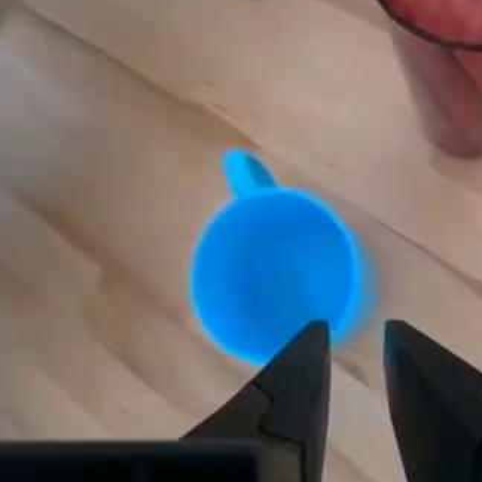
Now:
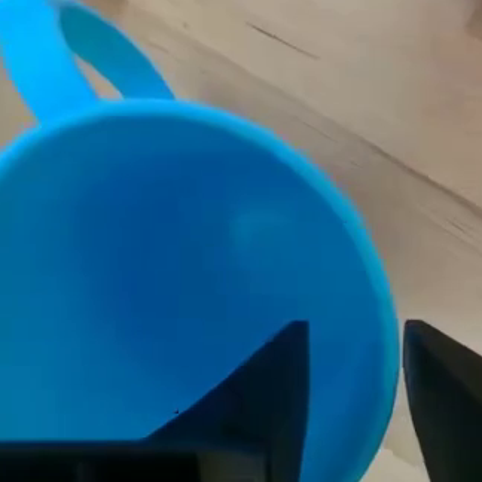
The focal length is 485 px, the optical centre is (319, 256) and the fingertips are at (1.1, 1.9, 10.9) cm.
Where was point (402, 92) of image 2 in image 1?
[394, 193]
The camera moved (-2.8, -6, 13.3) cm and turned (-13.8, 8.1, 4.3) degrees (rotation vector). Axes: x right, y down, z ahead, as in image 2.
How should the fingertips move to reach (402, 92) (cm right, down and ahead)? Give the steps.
In image 1: (394, 193)
Lens distortion: small
Corrected for the turn = (394, 193) rotated by (13.8, -8.1, -4.3) degrees = (317, 66)
Disparity in x = 317 − 402 = -85 px
Pixels from centre = 317 − 319 = -2 px
Depth = (focal length × move right − pixels from centre × move ahead) ÷ disparity = (485 × (-2.8) − (-2) × 13.3) ÷ (-85) = (-1358 − (-26.6)) ÷ (-85) = -1331.4 ÷ (-85) = 15.7 cm
Right of the camera = (x − centre x) × depth ÷ focal length = (402 − 319) × 15.7 ÷ 485 = 2.7 cm
Down from the camera = (y − centre y) × depth ÷ focal length = (92 − 256) × 15.7 ÷ 485 = -5.3 cm
Offset = (right, down, depth) − fingertips = (2.7, -5.3, 15.7) − (1.1, 1.9, 10.9) = (1.6, -7.2, 4.8) cm
Between the fingers? no
